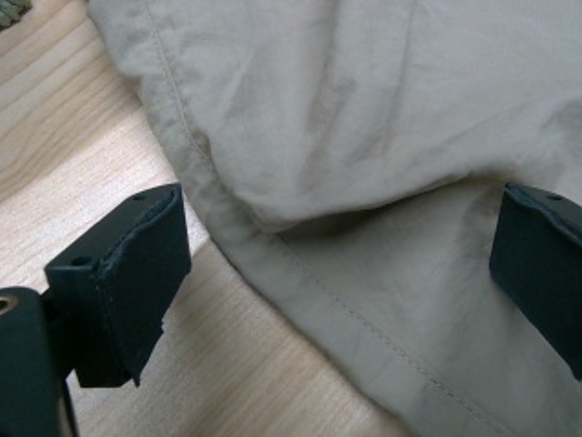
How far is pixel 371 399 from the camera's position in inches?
3.24

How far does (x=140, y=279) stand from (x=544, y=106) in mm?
114

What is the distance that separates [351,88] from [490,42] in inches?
2.09

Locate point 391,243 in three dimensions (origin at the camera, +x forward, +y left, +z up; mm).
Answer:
(94, -24, -6)

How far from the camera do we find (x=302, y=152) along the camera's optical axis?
10.3 cm

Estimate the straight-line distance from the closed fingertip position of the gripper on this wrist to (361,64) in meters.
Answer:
0.047

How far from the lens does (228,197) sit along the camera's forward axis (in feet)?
0.331

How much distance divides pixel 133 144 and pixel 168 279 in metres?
0.056

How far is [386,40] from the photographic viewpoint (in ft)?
0.395

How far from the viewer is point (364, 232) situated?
9.6 cm

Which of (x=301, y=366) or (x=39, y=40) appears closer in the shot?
(x=301, y=366)

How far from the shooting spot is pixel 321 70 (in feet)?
0.378

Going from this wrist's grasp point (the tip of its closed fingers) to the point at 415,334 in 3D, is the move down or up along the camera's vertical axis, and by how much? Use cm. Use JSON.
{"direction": "down", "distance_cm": 2.3}

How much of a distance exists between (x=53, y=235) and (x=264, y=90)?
0.228 ft

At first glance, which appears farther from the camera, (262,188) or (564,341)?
(262,188)

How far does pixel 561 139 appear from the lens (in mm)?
104

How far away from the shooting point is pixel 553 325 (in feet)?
0.234

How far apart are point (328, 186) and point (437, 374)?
1.94 inches

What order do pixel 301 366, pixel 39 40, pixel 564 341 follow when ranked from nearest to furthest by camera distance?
pixel 564 341 < pixel 301 366 < pixel 39 40

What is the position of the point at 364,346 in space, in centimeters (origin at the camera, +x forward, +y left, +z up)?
(8.5, -1.6, -2.8)

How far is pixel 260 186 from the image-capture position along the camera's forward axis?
99 millimetres

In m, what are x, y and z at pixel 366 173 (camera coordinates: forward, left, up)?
(0.100, -0.019, 0.011)

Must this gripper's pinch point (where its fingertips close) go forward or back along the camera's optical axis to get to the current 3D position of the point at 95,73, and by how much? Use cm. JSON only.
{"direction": "forward", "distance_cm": 2.1}

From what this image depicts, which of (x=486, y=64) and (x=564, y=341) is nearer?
(x=564, y=341)

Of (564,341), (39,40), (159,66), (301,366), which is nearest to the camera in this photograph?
(564,341)

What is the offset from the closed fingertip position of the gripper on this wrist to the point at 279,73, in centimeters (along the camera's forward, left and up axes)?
(0.4, 2.0, 4.4)

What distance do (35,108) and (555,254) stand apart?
0.480 feet
